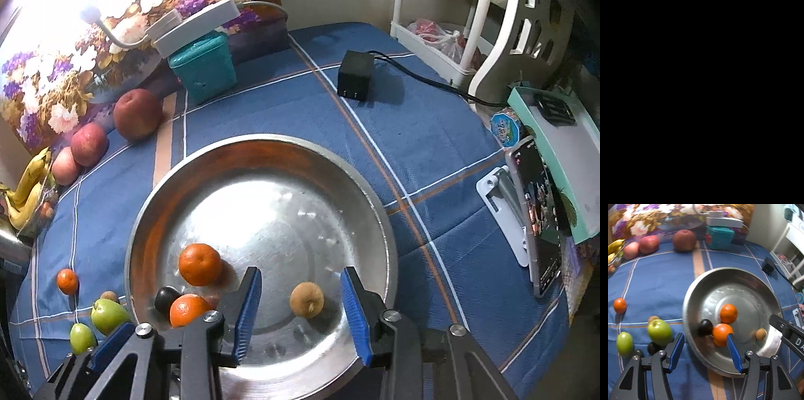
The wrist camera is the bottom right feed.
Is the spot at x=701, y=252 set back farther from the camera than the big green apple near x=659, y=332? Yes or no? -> yes
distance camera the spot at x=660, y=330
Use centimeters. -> 11.8 centimeters
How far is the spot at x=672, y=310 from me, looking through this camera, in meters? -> 0.175 meters
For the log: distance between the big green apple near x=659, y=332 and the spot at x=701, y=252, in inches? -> 10.1 inches
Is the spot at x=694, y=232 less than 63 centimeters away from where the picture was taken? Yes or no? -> yes
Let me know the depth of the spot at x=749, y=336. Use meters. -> 0.174 meters
